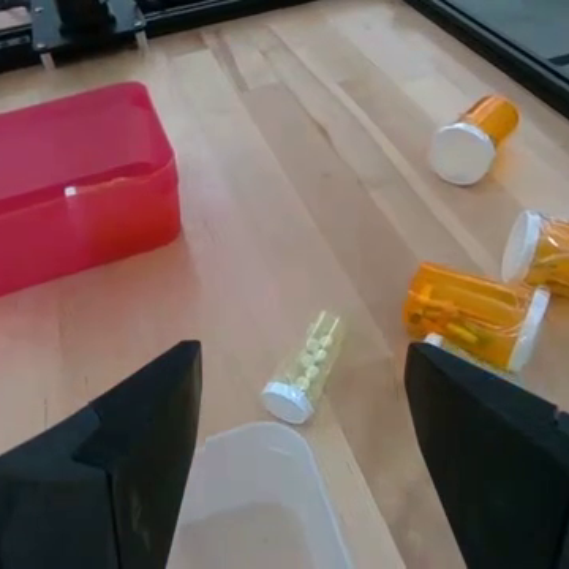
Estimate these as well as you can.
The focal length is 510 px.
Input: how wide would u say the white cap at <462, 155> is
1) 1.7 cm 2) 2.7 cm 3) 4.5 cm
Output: 3
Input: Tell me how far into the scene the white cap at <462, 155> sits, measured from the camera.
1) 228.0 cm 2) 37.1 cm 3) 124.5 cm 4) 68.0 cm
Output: 2
